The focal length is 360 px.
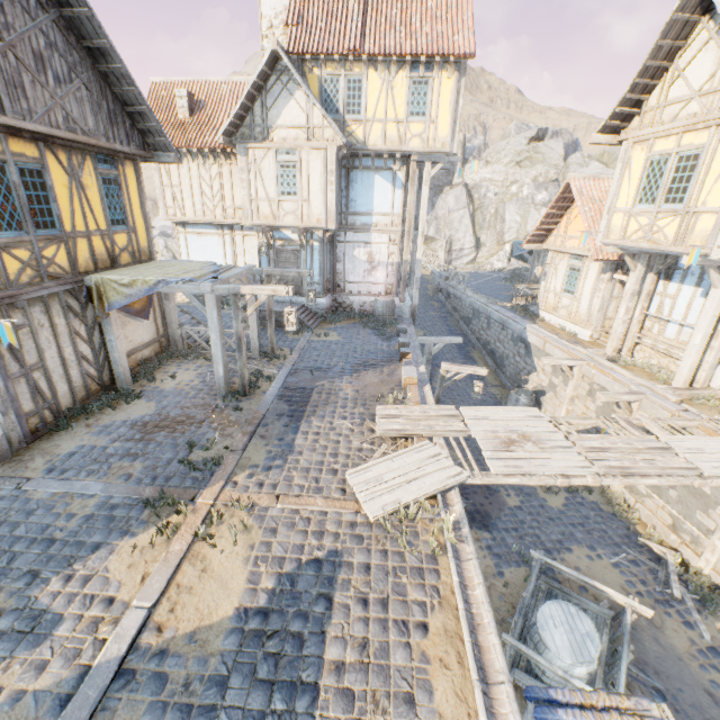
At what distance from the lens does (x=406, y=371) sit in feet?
34.7

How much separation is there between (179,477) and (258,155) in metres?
12.9

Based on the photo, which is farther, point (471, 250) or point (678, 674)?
point (471, 250)

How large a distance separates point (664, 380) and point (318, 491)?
1181 centimetres

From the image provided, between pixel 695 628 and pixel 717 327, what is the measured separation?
759 cm

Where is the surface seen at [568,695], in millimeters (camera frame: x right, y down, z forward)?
(2341, 3768, 4039)

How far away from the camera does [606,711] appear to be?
3.93 metres

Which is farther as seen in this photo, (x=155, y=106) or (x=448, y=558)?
(x=155, y=106)

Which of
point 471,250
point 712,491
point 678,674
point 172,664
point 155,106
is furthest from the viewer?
point 471,250

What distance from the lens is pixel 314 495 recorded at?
6.43 m

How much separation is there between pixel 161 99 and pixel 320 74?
8084mm

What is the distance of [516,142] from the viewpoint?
4803 centimetres

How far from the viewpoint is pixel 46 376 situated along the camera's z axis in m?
7.78

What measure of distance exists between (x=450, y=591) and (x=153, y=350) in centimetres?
1081

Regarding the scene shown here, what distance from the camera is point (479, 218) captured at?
158ft

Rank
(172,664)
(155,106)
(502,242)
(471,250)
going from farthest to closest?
(471,250)
(502,242)
(155,106)
(172,664)

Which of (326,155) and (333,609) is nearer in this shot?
(333,609)

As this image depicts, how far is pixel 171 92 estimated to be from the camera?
53.9 feet

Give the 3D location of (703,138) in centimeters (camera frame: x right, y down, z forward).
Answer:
(841, -541, 881)

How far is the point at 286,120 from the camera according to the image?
13984 mm

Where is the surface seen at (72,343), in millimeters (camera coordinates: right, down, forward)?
(-6712, -381, 8406)

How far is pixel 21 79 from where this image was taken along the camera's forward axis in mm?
6645

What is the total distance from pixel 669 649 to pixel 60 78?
1709 centimetres
